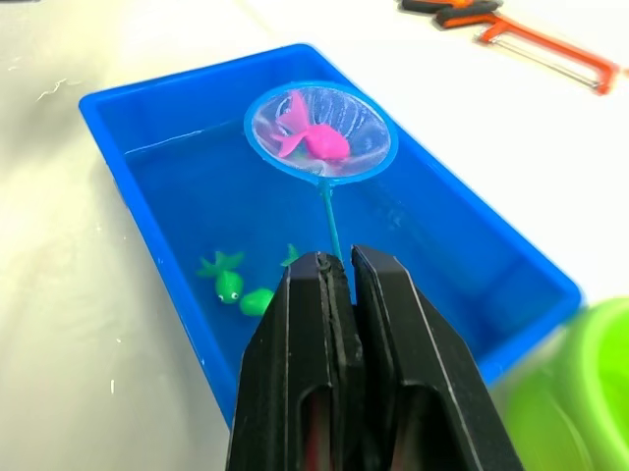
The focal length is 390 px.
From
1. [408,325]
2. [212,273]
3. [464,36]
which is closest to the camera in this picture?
[408,325]

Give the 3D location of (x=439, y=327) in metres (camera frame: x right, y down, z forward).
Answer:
(0.021, 0.016, 0.064)

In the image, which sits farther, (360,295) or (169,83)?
(169,83)

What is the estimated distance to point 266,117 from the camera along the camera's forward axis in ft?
0.64

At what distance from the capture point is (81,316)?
267mm

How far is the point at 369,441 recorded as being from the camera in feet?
0.21

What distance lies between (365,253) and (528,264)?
199 millimetres

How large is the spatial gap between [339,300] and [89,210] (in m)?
0.31

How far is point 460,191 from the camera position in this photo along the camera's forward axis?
0.27 m

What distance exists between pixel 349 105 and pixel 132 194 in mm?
140

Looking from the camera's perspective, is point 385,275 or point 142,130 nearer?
point 385,275

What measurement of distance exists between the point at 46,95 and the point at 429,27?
0.53 meters

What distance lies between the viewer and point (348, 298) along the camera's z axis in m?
0.07

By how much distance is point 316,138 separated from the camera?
0.638ft

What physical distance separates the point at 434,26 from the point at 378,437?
0.66m

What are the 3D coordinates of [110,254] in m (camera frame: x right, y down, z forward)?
(-0.157, 0.017, 0.296)

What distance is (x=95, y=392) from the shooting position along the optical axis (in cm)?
24.0

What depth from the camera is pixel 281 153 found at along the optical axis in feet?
0.61

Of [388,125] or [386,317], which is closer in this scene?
[386,317]

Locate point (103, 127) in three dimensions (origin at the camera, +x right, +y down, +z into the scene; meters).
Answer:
(-0.145, -0.073, 0.263)

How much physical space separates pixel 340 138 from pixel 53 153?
0.986 feet

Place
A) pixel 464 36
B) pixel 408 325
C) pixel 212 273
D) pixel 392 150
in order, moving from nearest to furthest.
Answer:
pixel 408 325 → pixel 392 150 → pixel 212 273 → pixel 464 36

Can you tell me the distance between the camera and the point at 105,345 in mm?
256
